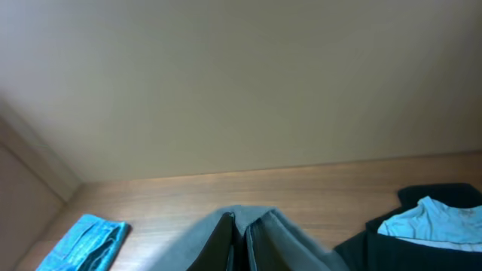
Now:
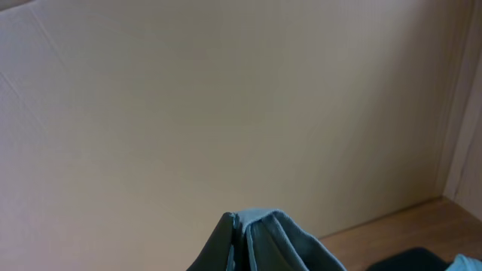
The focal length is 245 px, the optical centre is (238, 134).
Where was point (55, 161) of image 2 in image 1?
[163, 41]
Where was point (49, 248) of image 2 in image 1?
[151, 112]
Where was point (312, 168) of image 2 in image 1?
[376, 84]
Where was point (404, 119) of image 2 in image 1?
out of view
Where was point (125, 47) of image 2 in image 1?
out of view
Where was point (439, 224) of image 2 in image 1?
out of view
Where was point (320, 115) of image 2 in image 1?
[399, 29]
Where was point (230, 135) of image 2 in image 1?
[304, 38]
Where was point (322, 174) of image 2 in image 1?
[385, 93]
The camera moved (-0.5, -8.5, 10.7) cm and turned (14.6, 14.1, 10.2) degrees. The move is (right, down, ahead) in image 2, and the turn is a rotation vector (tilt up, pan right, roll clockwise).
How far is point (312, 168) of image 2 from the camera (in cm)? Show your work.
In image 1: (376, 84)
Lens distortion: small
With the camera's turn undone = (376, 84) rotated by (-14.6, -14.1, -10.2) degrees = (298, 133)
Parallax in y = 133 - 168 = -35 px
Pixels from centre = 133 - 134 = -1 px
Depth = (focal length * move down - pixels from centre * move ahead) / parallax = (245 * (-8.5) - (-1) * 10.7) / (-35) = (-2082.5 - (-10.7)) / (-35) = -2071.8 / (-35) = 59.2 cm
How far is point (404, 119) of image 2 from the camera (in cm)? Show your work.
In image 1: out of view, so can't triangulate
Depth by eye ≈ 57.1 cm
